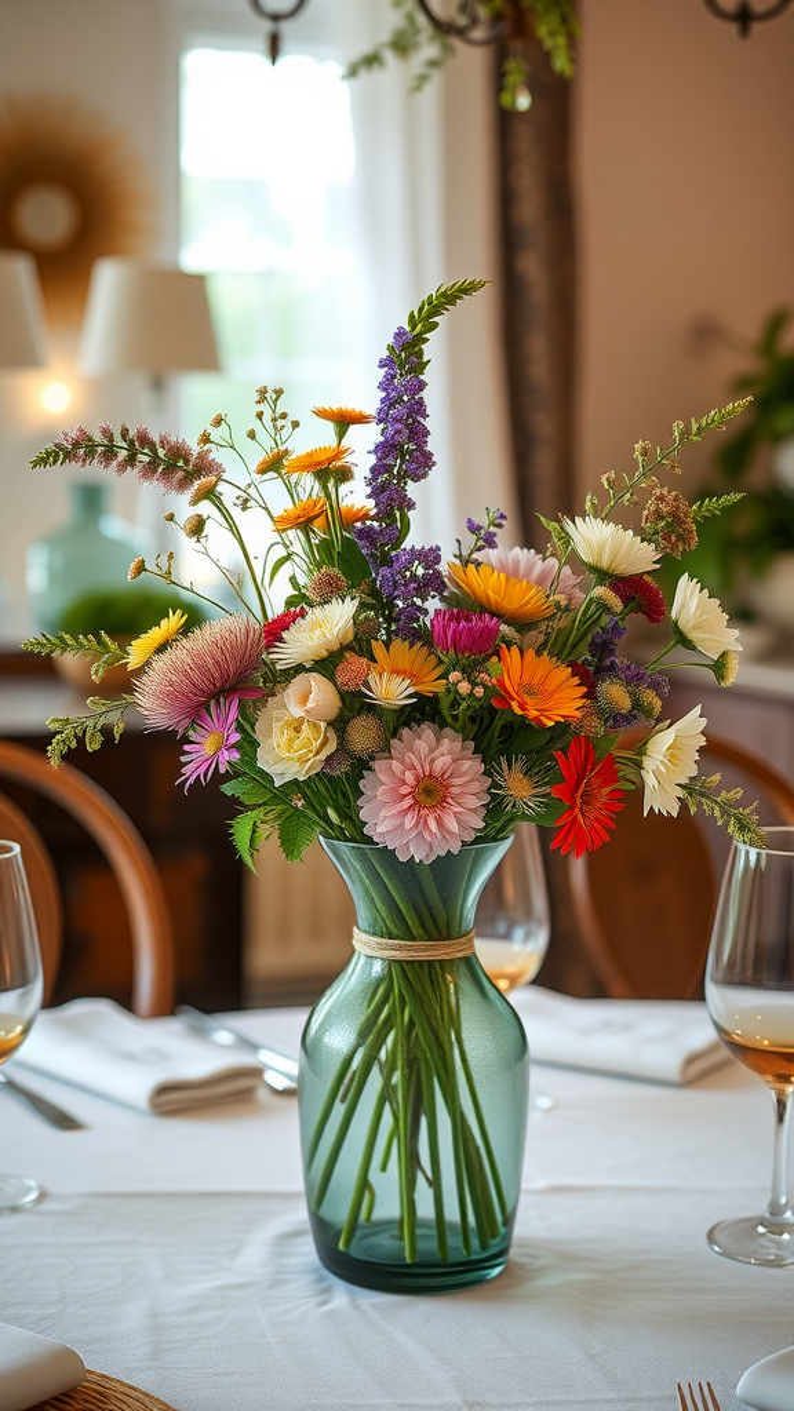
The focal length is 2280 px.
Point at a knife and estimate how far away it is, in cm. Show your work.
Pixel: (237, 1041)
Opposite edges: (177, 1006), (297, 1076)
Size in the image = √((297 − 177)² + (1076 − 1006)²) = 139 px
True size ≈ 10.1 cm
Distance = focal length × true size ÷ size in the image = 2280 × 10.1 ÷ 139 = 165.7 cm
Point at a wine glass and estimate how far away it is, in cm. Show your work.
Pixel: (514, 915)
Opposite edges: (505, 994), (525, 823)
Size in the image = √((525 − 505)² + (994 − 823)²) = 172 px
True size ≈ 12.3 cm
Distance = focal length × true size ÷ size in the image = 2280 × 12.3 ÷ 172 = 163.0 cm
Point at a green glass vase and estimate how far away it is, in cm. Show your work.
Pixel: (414, 1085)
Opposite edges: (410, 1289), (414, 866)
Size in the image = √((414 − 410)² + (1289 − 866)²) = 423 px
True size ≈ 24.5 cm
Distance = focal length × true size ÷ size in the image = 2280 × 24.5 ÷ 423 = 132.1 cm
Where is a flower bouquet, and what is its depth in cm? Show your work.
Pixel: (407, 761)
Opposite edges: (393, 338), (450, 1283)
Size in the image = √((450 − 393)² + (1283 − 338)²) = 947 px
True size ≈ 54.1 cm
Distance = focal length × true size ÷ size in the image = 2280 × 54.1 ÷ 947 = 130.3 cm
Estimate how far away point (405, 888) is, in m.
1.318
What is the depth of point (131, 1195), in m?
1.446
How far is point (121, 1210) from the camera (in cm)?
142.6
